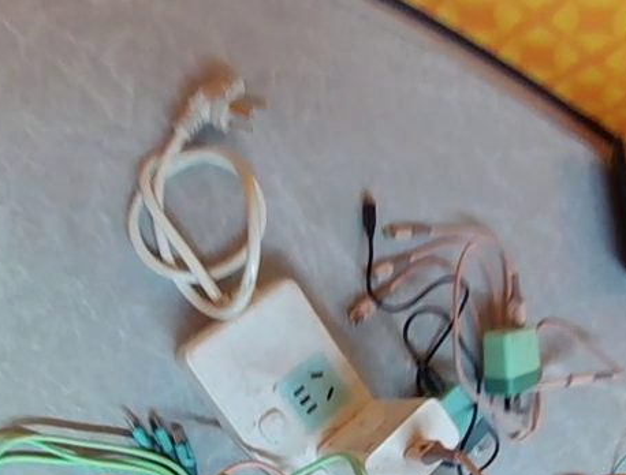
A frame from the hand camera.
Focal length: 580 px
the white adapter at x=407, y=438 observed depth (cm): 26.8
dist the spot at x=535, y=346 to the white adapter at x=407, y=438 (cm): 16.7
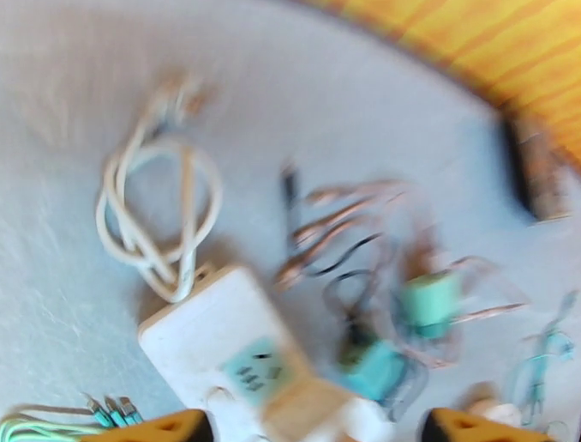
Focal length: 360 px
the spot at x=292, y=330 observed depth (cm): 24.6
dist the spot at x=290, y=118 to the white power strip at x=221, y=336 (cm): 16.8
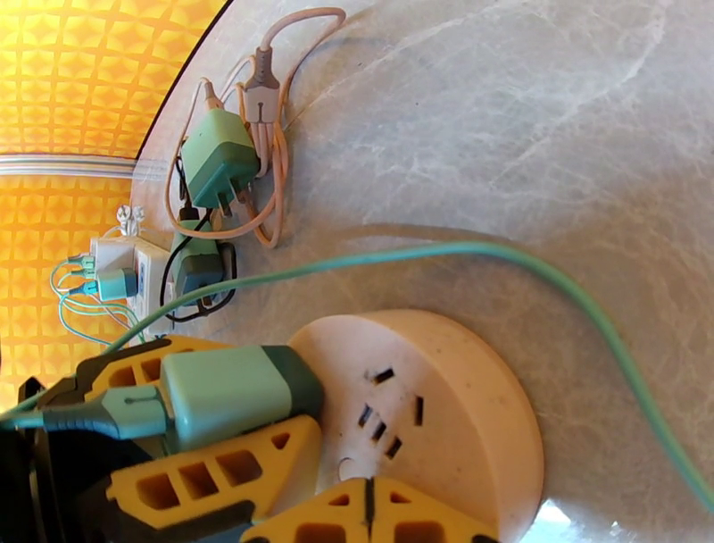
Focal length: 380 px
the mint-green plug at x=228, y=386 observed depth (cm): 9.3
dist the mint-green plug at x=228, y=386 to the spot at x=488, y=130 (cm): 10.4
